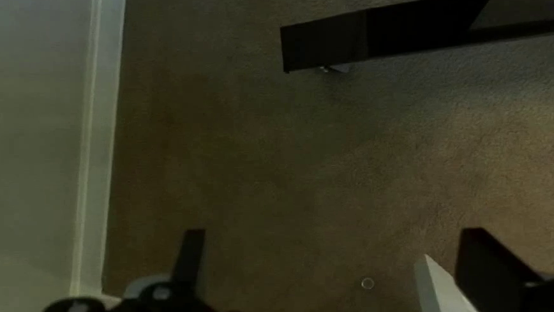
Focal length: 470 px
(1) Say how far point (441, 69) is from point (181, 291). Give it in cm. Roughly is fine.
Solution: 78 cm.
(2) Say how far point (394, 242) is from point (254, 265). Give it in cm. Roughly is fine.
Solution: 26 cm.
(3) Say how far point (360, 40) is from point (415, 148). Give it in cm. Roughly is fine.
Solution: 22 cm.
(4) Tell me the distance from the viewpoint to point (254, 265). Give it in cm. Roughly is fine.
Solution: 90 cm.
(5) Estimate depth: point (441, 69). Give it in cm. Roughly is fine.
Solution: 81 cm.
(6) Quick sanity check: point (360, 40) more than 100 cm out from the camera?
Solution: No.
